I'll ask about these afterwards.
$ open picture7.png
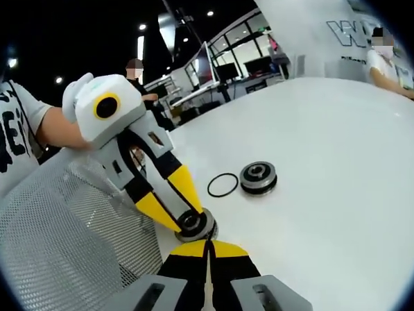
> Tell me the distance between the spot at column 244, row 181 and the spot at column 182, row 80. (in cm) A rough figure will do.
~418 cm.
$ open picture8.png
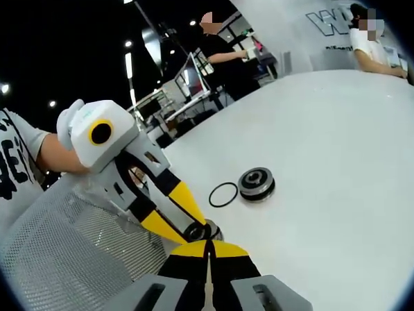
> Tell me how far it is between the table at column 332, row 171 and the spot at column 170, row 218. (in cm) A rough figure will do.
~23 cm.
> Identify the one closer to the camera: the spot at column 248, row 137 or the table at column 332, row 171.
The table at column 332, row 171.
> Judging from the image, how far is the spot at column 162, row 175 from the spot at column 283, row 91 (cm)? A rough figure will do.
~51 cm.
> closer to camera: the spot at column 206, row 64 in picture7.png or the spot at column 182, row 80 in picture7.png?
The spot at column 206, row 64 in picture7.png.
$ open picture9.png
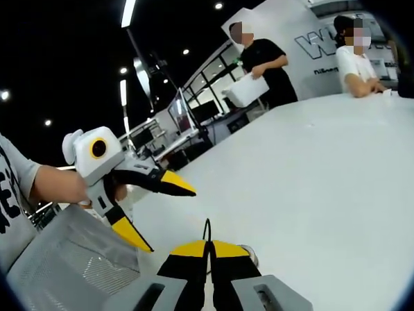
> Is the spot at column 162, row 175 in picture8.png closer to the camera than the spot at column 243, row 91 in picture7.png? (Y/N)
Y.
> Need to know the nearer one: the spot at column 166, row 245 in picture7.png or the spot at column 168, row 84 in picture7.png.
The spot at column 166, row 245 in picture7.png.
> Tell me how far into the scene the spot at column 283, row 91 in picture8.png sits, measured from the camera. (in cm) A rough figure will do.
~45 cm.
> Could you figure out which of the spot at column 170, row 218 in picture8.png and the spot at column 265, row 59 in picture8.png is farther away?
The spot at column 265, row 59 in picture8.png.
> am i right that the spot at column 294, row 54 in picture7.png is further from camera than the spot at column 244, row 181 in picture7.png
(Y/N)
Y.
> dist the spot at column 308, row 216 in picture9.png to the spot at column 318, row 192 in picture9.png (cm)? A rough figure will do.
~4 cm.
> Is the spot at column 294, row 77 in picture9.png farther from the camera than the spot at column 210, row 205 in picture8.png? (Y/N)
Y.
